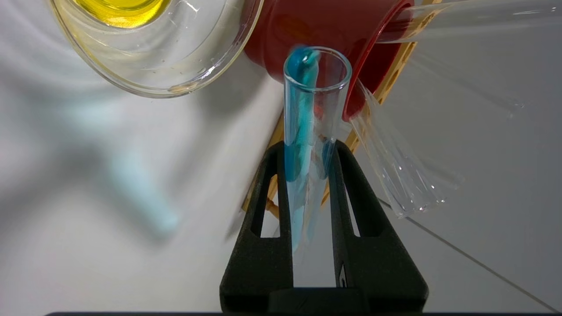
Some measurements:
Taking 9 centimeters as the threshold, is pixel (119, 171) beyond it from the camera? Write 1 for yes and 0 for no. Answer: 1
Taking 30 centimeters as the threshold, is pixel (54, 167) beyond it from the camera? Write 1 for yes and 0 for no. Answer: 0
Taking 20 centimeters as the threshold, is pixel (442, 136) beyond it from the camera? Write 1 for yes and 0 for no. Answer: 1
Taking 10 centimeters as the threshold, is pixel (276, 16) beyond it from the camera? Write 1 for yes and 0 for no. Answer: 1
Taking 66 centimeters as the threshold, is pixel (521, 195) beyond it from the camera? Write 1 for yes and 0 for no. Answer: 0
